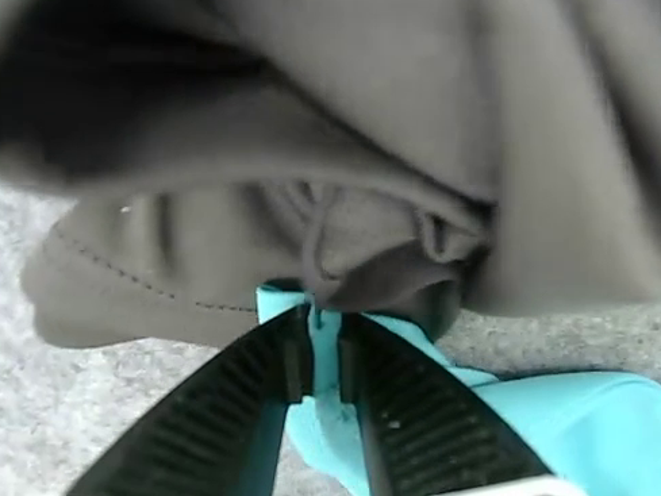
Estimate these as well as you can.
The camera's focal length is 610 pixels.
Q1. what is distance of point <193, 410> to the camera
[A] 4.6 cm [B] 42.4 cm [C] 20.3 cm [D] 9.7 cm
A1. [D] 9.7 cm

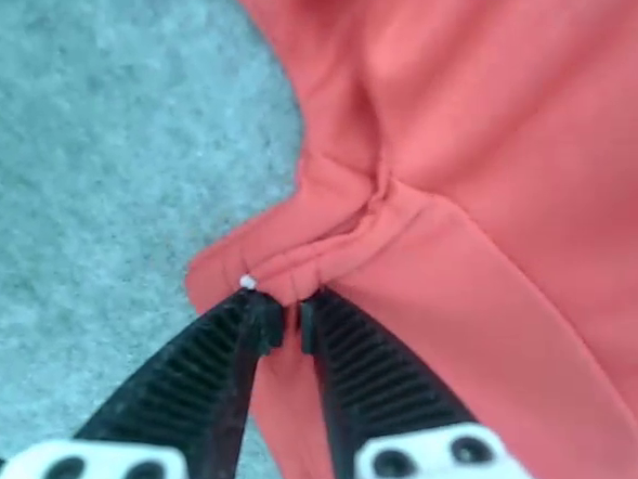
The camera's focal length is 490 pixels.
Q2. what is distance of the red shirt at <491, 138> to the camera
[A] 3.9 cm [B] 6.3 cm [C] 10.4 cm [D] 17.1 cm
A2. [C] 10.4 cm

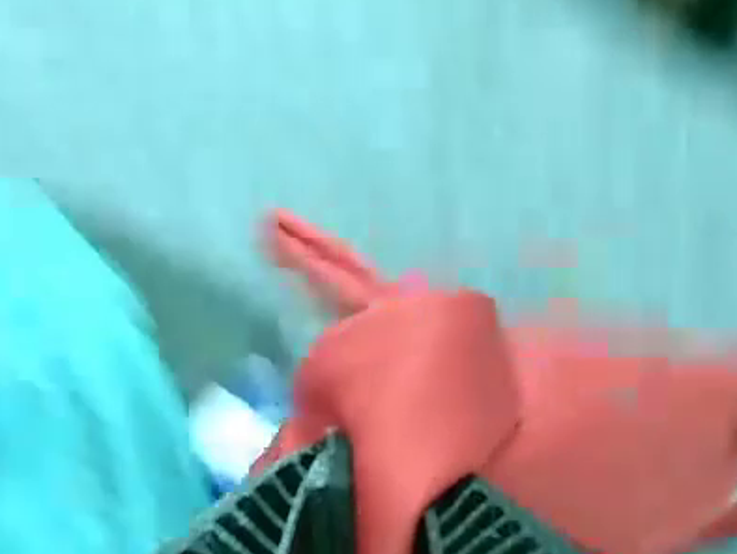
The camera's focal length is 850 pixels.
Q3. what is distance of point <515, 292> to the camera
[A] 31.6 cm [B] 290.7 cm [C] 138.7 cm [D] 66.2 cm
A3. [A] 31.6 cm

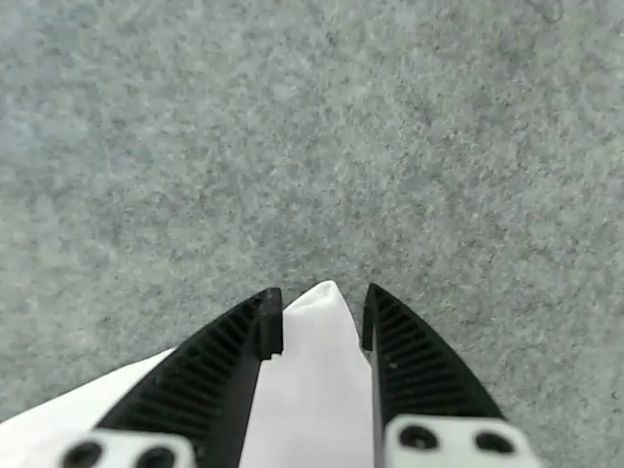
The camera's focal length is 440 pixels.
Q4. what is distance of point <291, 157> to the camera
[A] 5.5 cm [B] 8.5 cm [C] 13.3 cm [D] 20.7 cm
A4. [C] 13.3 cm

